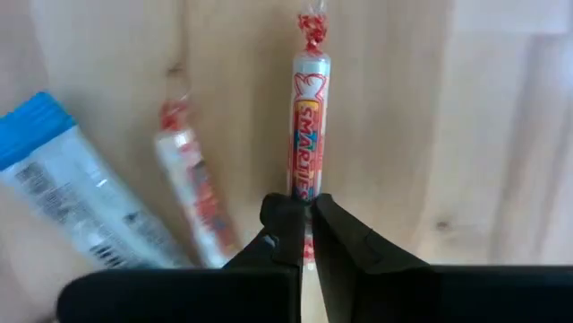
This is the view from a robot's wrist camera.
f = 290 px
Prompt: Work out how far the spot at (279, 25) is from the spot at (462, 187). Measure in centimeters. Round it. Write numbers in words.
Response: nine centimetres

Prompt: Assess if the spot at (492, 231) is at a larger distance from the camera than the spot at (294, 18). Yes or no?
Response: yes

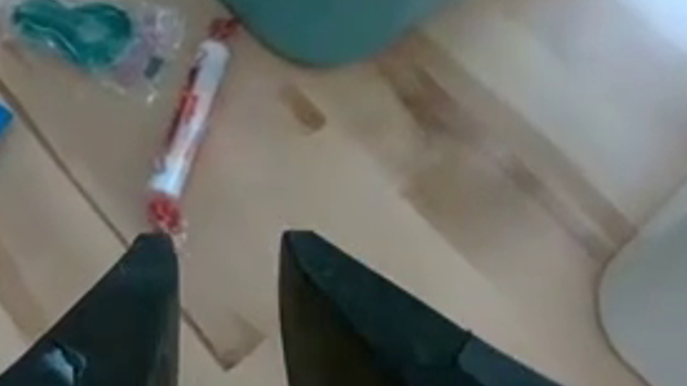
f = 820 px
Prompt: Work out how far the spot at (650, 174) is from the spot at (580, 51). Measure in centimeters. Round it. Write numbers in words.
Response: five centimetres

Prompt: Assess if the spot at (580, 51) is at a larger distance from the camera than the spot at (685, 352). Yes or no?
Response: yes

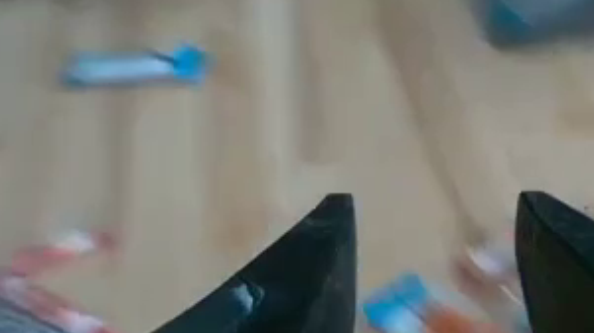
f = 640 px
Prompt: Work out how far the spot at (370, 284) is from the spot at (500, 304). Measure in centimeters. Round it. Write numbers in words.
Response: seven centimetres

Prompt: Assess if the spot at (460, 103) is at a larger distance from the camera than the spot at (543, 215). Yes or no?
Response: yes

